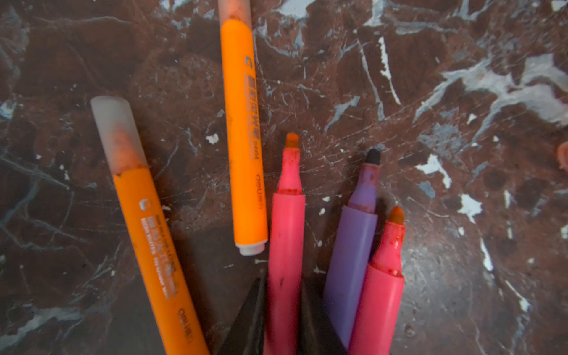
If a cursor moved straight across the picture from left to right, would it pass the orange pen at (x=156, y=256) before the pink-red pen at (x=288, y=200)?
yes
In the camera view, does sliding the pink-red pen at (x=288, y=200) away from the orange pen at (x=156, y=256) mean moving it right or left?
right
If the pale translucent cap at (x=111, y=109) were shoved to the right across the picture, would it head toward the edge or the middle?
the middle
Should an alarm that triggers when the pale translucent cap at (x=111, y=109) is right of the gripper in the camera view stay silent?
yes
